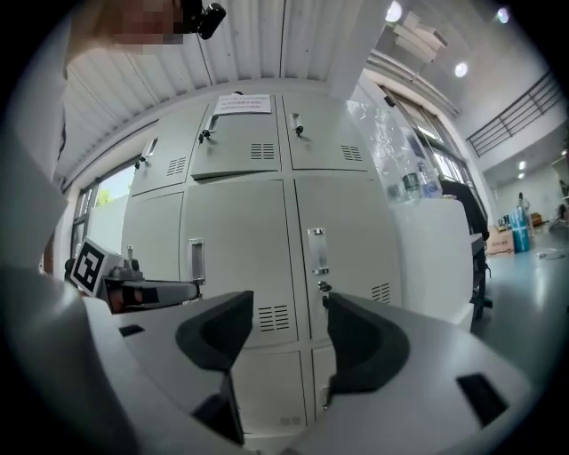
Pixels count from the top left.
Query: Where in the image do you see a handle, and how far from the camera (in inches)? (Use "NOT_FOUND" if it's out of view.)
Result: 316,251, 12.3 inches
Query: Along the viewing direction, how far away is the closed door at 342,259? (Use "NOT_FOUND" if it's out of view.)
Result: Somewhere near 12.3 inches.
Query: Point to any lock, then give the depth in inches. (Use "NOT_FOUND" if it's out of view.)
Result: 324,287, 11.2 inches
